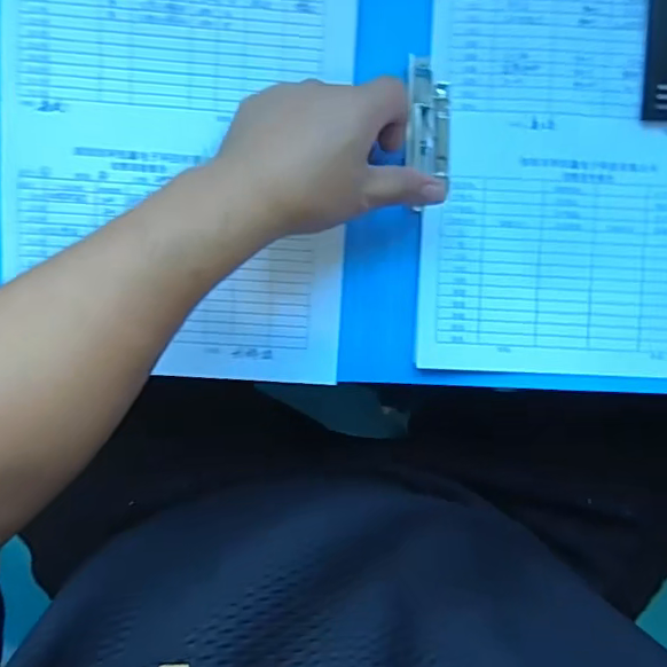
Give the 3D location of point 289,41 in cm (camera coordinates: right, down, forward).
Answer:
(-2.6, -18.1, 39.7)

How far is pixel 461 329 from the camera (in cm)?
40.8

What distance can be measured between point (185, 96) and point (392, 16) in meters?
0.139

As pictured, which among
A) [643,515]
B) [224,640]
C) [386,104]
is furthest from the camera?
[643,515]

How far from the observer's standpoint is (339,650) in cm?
26.5

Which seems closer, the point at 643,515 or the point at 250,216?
the point at 250,216

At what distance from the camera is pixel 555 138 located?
399 millimetres

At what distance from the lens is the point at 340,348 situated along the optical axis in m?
0.412

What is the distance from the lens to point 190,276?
1.011 ft

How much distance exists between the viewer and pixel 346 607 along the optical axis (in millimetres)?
292

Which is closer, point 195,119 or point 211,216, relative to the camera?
point 211,216

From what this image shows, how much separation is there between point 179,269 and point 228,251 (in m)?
0.028

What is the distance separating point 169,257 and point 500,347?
21.8 cm

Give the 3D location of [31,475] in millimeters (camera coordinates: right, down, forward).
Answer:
(-130, 61, 286)

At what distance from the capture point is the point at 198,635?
24.2 centimetres

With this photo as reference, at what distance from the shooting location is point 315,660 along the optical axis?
0.256 m

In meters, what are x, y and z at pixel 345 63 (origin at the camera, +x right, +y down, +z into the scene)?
(0.008, -0.168, 0.397)

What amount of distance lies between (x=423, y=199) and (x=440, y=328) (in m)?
0.084

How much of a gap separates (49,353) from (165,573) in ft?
0.380

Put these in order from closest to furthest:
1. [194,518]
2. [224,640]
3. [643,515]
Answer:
[224,640] < [194,518] < [643,515]

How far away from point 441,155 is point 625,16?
141 millimetres

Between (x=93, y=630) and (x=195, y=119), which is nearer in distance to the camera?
(x=93, y=630)

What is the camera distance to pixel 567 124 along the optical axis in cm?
39.8
